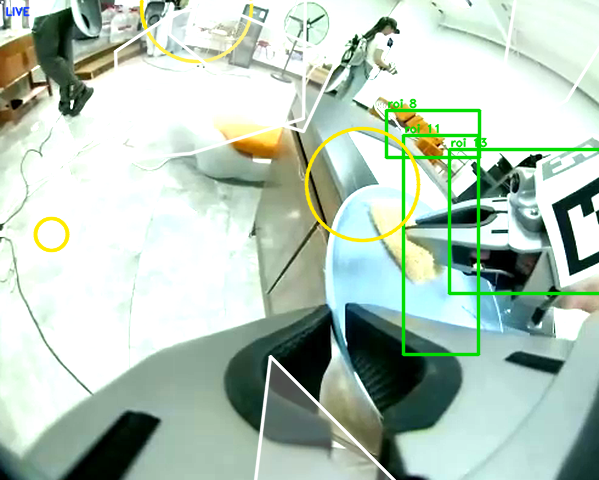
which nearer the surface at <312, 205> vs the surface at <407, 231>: The surface at <407, 231>
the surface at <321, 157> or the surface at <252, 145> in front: The surface at <321, 157>
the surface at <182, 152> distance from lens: 981 mm
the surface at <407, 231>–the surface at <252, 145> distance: 797 mm
